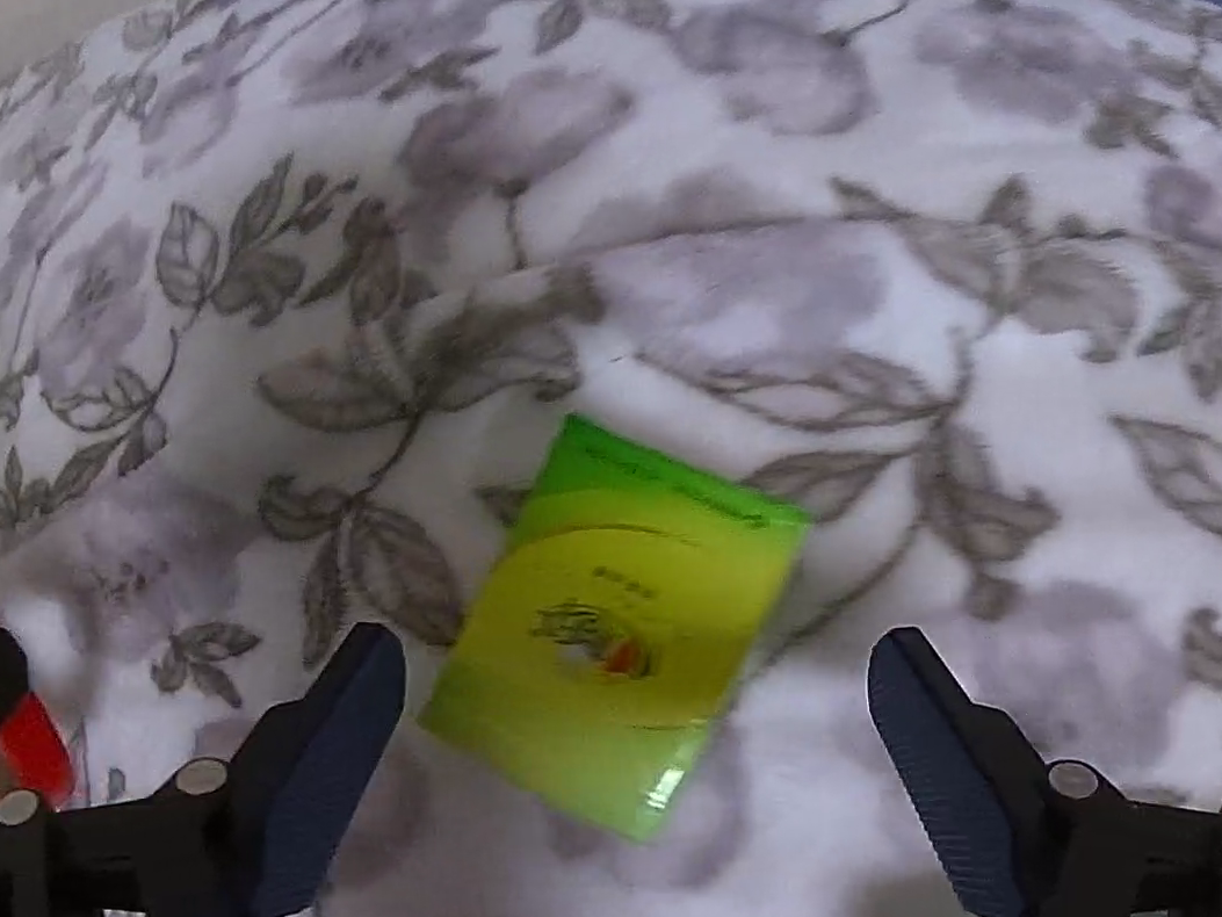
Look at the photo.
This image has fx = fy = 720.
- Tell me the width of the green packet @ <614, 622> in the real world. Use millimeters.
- 45 mm
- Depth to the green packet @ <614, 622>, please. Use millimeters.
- 115 mm
